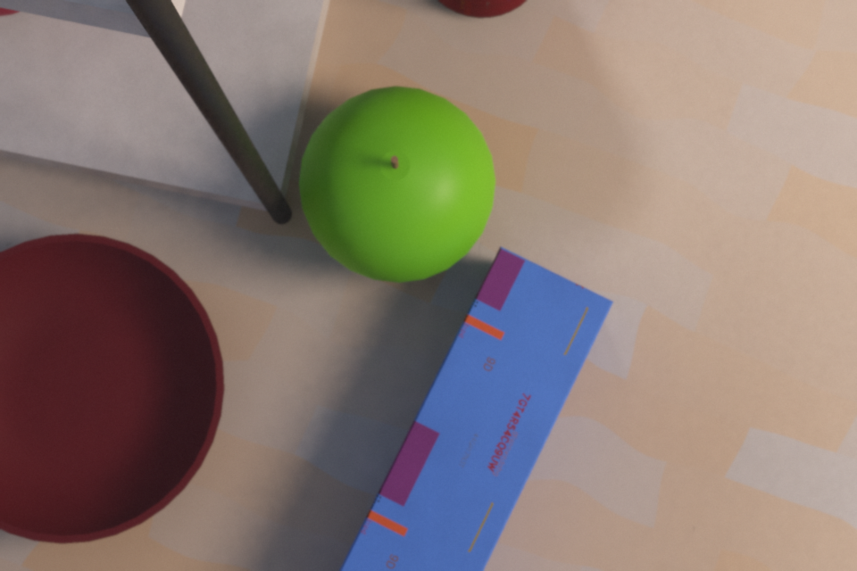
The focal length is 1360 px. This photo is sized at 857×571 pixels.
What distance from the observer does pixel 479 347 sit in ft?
1.653

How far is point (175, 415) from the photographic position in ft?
1.749

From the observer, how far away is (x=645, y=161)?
0.552 m

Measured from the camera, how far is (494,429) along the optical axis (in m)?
0.500

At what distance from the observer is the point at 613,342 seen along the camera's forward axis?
54.3cm

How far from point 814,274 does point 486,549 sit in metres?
0.176

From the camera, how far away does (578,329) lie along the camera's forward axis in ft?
1.655

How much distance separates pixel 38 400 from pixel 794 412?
0.984 feet

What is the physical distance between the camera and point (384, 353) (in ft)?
1.781

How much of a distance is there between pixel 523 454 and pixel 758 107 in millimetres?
177

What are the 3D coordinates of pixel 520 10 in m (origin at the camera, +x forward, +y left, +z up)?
(0.560, -0.038, 0.114)

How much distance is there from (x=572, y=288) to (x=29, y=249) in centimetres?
20.9

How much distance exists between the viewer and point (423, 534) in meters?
0.495

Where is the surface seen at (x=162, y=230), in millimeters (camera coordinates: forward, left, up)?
(549, 108, 22)

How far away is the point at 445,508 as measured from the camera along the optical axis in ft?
1.629

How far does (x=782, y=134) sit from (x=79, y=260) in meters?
0.287

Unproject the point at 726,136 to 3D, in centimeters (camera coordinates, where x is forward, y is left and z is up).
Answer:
(55.4, -12.2, 6.1)

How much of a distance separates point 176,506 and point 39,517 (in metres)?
0.052
